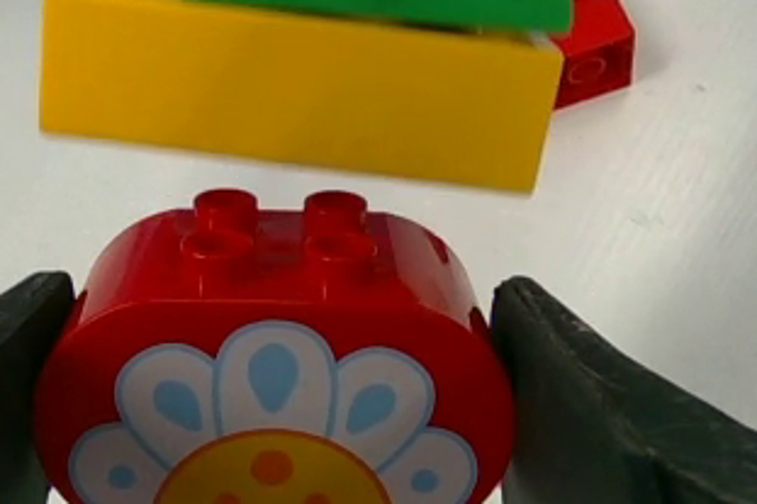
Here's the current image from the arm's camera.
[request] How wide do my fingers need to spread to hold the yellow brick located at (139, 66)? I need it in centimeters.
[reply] 1.8 centimetres
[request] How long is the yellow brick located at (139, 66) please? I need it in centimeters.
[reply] 6.2 centimetres
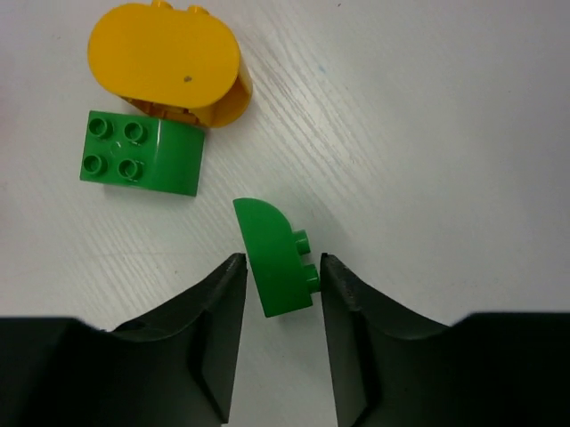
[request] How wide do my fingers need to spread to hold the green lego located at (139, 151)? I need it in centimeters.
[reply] 3.0 centimetres
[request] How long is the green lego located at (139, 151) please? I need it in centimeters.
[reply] 4.9 centimetres
